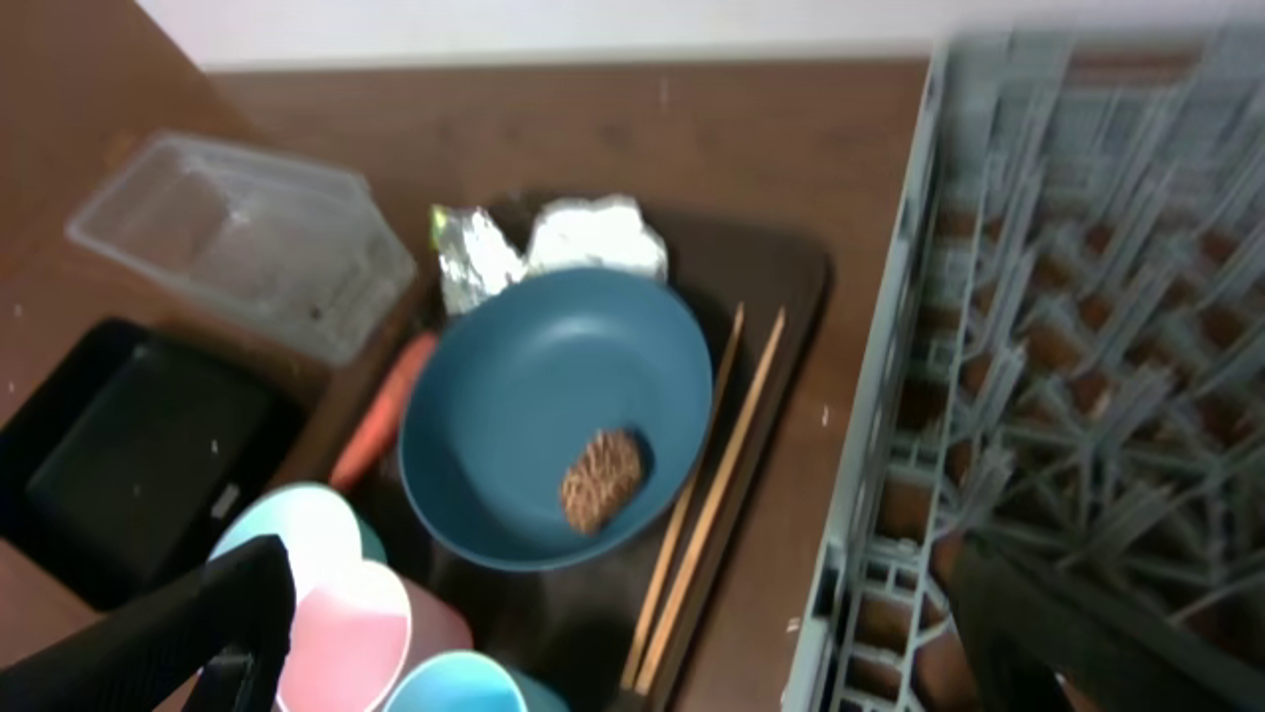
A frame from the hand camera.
Question: Next: overall length of the brown food scrap at (603, 475). Answer in cm.
Answer: 5.9 centimetres

Question: i need the depth for the brown food scrap at (603, 475)
Answer in cm.
Answer: 38.0 centimetres

Question: Tell me the width of the brown food scrap at (603, 475) in the real world. Answer in cm.
Answer: 3.7 centimetres

